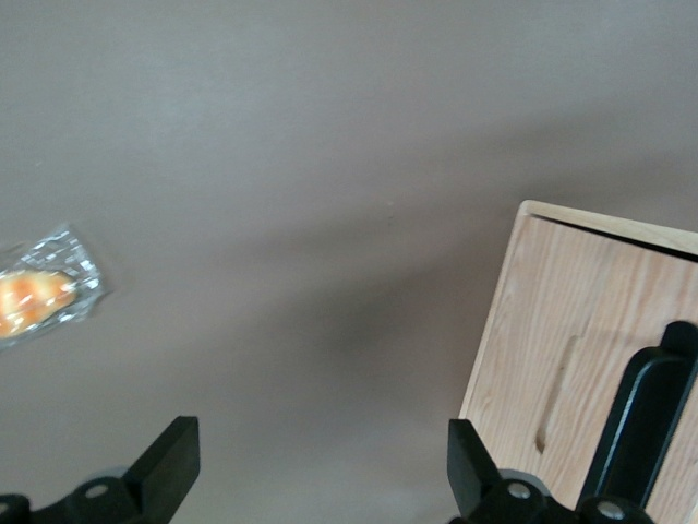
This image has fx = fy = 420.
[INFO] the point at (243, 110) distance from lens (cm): 42.0
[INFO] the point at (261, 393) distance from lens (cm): 50.6
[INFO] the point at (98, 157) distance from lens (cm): 40.9
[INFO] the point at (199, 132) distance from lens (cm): 41.8
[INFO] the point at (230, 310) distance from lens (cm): 47.2
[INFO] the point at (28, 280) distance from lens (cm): 40.3
